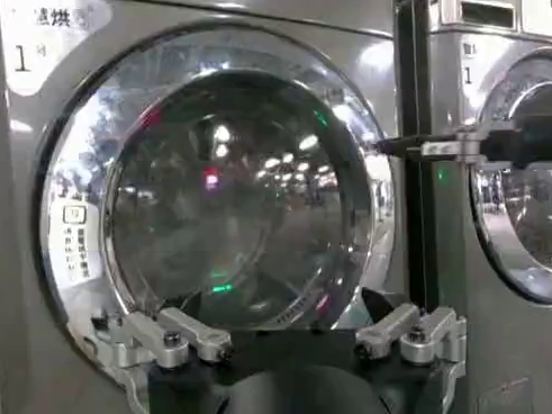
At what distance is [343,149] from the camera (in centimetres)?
64.5

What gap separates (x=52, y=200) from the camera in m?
0.469

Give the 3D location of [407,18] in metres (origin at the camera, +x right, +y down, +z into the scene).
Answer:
(0.263, -0.377, 0.746)

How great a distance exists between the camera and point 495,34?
2.494ft

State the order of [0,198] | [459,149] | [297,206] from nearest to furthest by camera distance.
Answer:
[459,149] < [0,198] < [297,206]

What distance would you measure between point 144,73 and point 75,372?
1.373 feet

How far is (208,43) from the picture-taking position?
541 millimetres

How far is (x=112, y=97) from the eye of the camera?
49.1 cm

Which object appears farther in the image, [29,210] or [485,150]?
[29,210]

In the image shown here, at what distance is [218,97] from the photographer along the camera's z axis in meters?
0.568

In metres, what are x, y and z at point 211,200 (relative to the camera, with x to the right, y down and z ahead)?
(-0.102, -0.010, 0.589)

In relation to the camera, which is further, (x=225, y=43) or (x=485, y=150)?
(x=225, y=43)

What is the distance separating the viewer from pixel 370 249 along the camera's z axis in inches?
26.13

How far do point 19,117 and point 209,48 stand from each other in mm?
269

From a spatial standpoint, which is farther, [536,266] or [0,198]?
[536,266]

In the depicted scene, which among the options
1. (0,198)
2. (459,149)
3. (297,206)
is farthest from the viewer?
(297,206)

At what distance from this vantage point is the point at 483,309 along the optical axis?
2.483ft

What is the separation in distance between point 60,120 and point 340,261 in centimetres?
48.5

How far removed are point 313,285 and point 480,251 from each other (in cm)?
35.9

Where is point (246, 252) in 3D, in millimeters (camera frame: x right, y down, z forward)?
(-49, 76, 617)

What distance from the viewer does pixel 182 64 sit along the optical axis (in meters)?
0.530

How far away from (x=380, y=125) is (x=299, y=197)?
0.203 m

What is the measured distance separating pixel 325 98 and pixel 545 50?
1.932 feet
